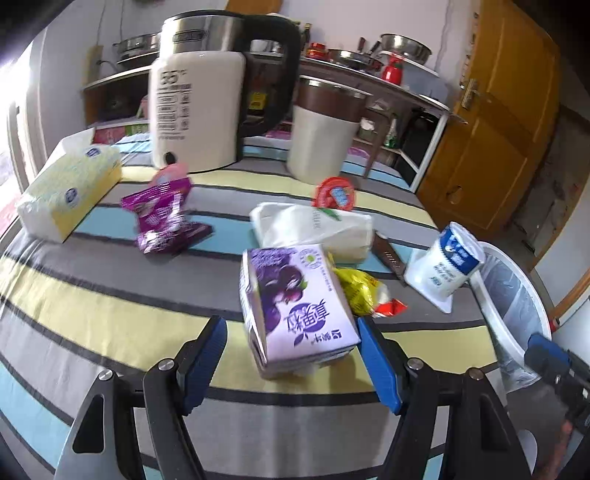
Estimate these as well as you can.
(1) Q: distance between the spot at pixel <240, 199> and the spot at pixel <229, 189> (centimeters)? Tell me briefly.
Solution: Best guess: 2.6 centimeters.
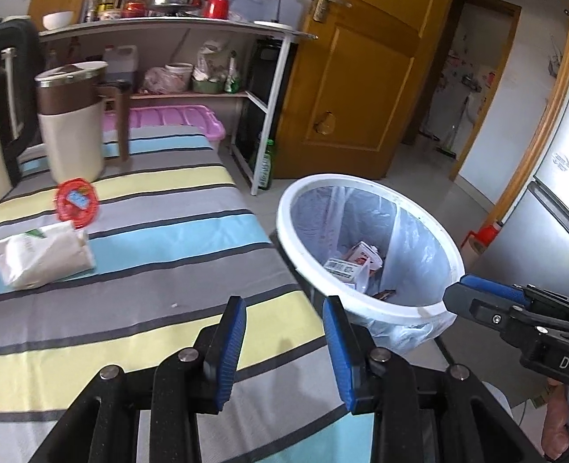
(2) Q: distance between the spot at pixel <441, 182> and the spot at pixel <141, 139> (centimeters)? Tell me briefly.
Solution: Best guess: 240.0 centimeters.
